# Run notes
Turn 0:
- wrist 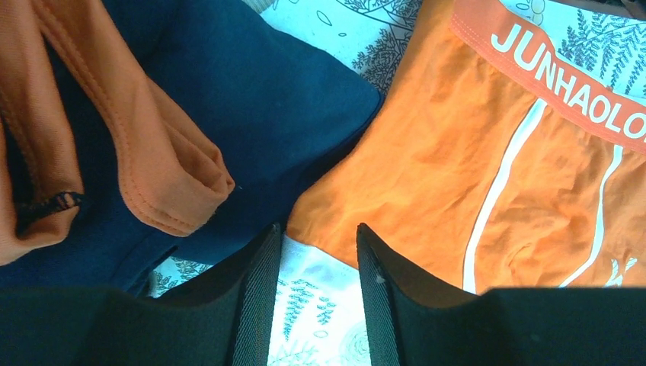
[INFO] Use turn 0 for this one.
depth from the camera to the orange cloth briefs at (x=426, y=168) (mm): 180
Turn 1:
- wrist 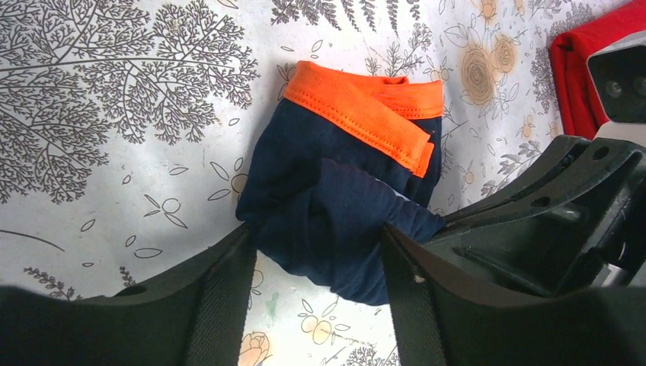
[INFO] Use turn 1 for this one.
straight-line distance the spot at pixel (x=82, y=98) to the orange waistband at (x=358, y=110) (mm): 109
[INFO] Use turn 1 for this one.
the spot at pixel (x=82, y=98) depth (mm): 121
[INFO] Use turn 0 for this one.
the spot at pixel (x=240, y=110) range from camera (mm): 119
